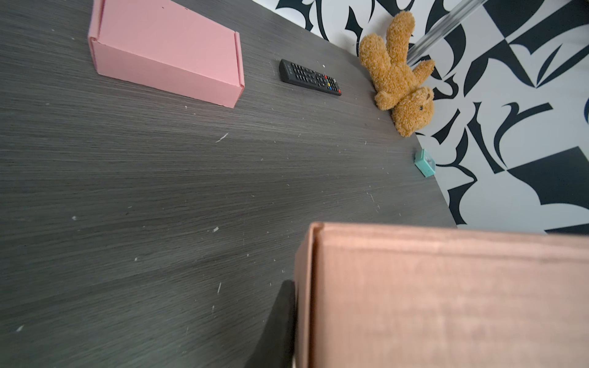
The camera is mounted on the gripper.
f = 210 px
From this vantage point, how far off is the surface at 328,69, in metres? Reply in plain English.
Seen from the camera, the surface at 328,69 lies at a depth of 0.533 metres.
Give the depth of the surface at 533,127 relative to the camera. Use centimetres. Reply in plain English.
From where the picture was taken, the surface at 533,127 is about 55.1 centimetres away.
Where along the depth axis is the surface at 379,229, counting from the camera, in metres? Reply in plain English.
The z-distance from the camera to the surface at 379,229 is 0.061 metres.
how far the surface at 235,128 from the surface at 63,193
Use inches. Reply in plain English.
distance from the surface at 235,128 to the surface at 63,193 is roughly 7.2 inches
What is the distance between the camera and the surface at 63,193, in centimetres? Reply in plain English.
The depth of the surface at 63,193 is 17.8 centimetres.
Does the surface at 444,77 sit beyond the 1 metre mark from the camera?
nope
